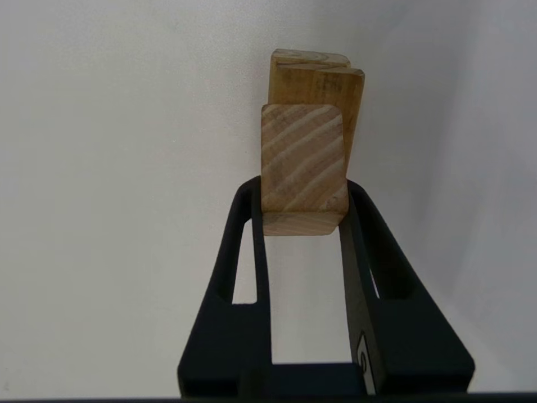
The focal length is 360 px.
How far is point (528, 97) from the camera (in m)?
0.152
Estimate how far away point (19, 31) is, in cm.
16.1
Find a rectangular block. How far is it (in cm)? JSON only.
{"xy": [305, 192], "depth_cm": 10.8}
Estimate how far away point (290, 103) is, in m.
0.119
